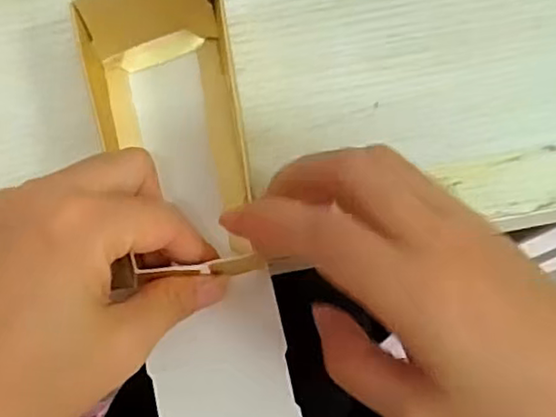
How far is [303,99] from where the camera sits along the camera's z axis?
0.276m

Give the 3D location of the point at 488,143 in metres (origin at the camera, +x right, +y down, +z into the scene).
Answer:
(0.086, -0.027, 0.279)

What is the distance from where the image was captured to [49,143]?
254mm

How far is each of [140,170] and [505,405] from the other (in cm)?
13.7

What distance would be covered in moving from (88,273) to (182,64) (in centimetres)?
11.8

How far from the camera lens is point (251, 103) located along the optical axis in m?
0.272

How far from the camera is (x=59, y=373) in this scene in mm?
177

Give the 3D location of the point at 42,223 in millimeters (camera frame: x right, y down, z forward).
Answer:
(-69, 4, 178)

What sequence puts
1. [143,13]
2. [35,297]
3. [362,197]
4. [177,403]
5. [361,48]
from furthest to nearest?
[361,48] → [143,13] → [177,403] → [362,197] → [35,297]

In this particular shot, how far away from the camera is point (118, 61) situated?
26.7 centimetres

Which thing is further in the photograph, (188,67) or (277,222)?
(188,67)

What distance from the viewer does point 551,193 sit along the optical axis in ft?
0.892

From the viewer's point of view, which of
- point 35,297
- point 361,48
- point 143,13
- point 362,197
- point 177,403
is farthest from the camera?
point 361,48

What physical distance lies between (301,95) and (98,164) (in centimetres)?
10.5

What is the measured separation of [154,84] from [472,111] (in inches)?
5.32

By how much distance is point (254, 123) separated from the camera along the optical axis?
0.882 ft

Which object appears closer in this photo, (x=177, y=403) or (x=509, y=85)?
(x=177, y=403)

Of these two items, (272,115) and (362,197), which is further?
(272,115)

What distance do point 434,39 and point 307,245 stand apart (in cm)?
14.5

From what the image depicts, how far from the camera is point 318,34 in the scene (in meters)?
0.287

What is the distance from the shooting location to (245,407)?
0.759 feet

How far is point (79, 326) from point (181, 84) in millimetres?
123

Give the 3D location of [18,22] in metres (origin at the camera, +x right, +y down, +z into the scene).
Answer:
(-0.114, -0.082, 0.269)
